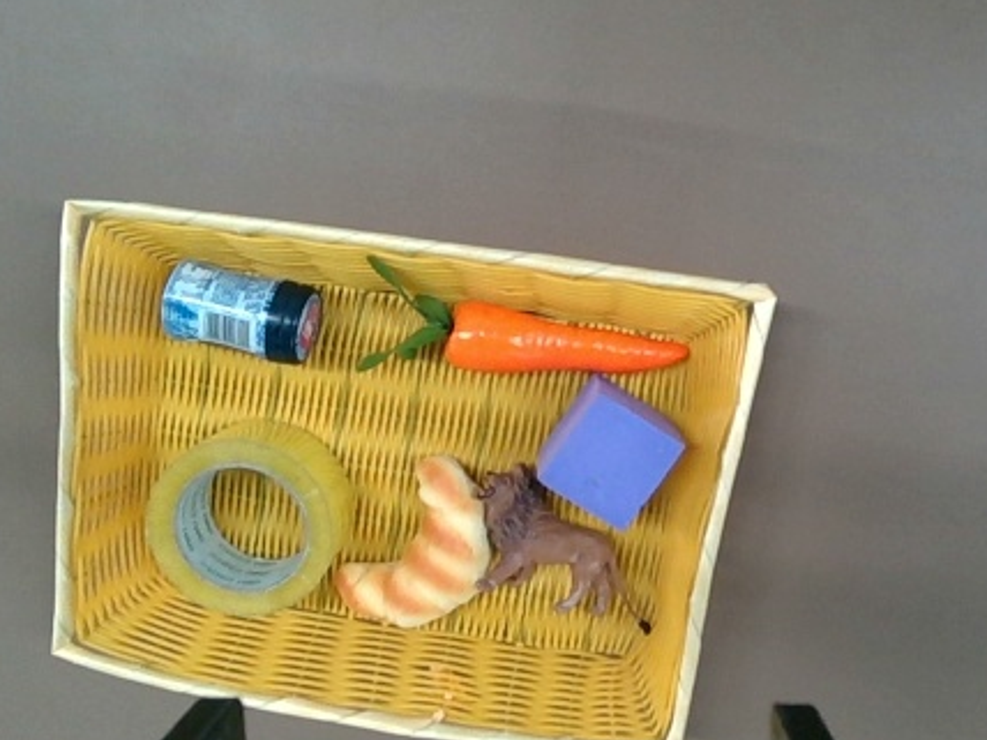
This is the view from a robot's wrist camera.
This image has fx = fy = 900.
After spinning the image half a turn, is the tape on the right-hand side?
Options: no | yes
yes
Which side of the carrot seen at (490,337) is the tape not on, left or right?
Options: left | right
right
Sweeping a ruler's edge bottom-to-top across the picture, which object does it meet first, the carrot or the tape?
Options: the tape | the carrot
the tape
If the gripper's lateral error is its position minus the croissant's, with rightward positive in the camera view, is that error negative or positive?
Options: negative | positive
positive
